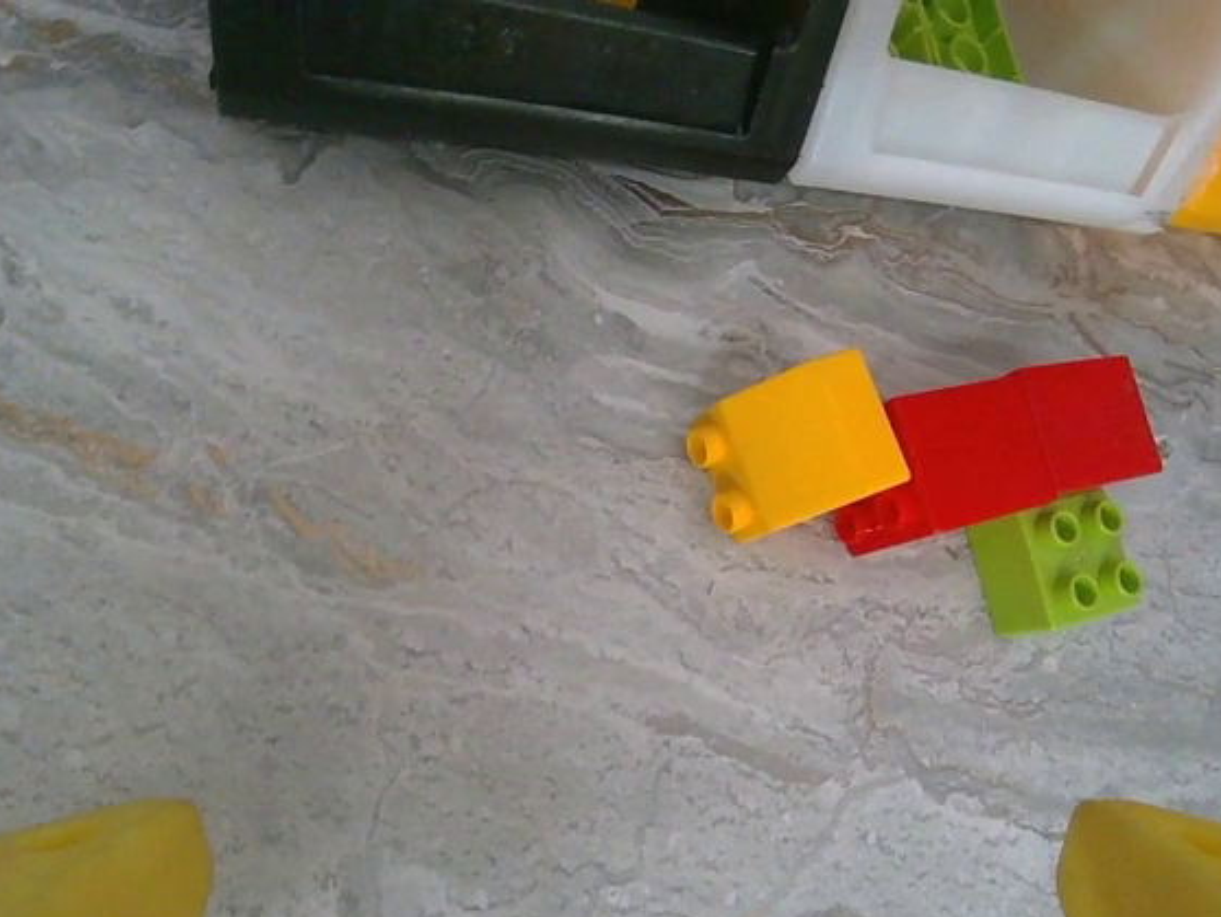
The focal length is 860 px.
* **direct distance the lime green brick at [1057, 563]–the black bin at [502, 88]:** 16.9 cm
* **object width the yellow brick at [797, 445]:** 4.1 cm
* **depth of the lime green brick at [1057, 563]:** 21.2 cm
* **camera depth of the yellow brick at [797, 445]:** 17.9 cm
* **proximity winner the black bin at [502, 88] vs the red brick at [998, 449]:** the black bin
